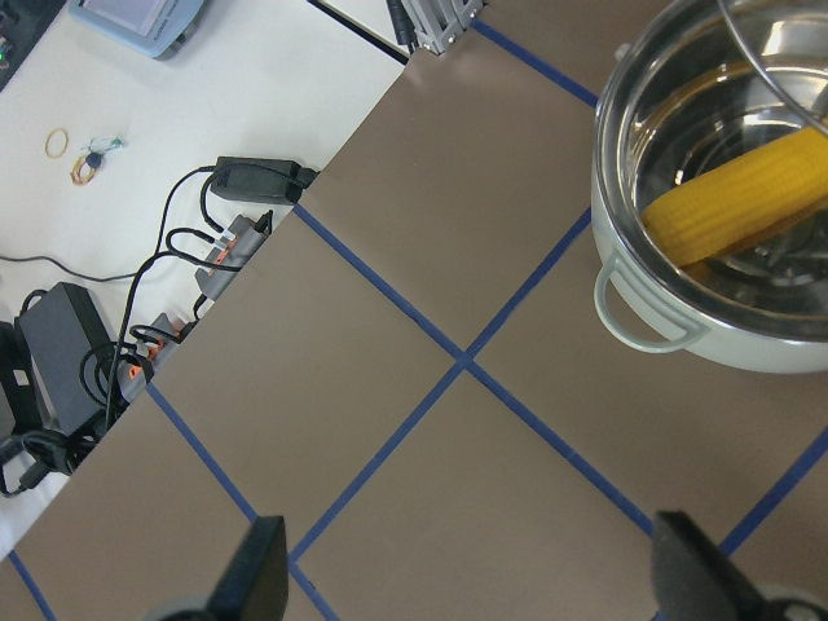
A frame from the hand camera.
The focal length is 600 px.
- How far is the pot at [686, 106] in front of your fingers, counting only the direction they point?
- 29 centimetres
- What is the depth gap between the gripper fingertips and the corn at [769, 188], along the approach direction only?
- 24 centimetres
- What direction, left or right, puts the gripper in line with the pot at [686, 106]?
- right
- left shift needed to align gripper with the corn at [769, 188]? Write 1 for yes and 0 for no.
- 0
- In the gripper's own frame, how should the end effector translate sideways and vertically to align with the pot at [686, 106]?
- right by 18 centimetres / up by 18 centimetres
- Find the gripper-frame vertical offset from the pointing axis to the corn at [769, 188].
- up by 11 centimetres
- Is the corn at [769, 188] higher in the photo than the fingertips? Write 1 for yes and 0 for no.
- 1
